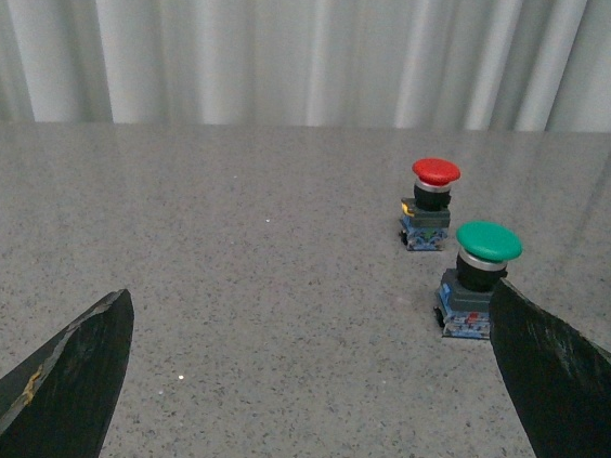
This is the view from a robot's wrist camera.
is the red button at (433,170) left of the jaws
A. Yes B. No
B
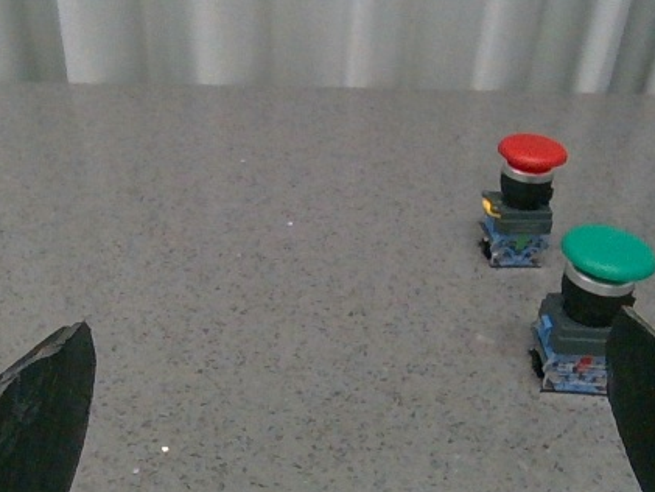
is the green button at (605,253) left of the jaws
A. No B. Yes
A
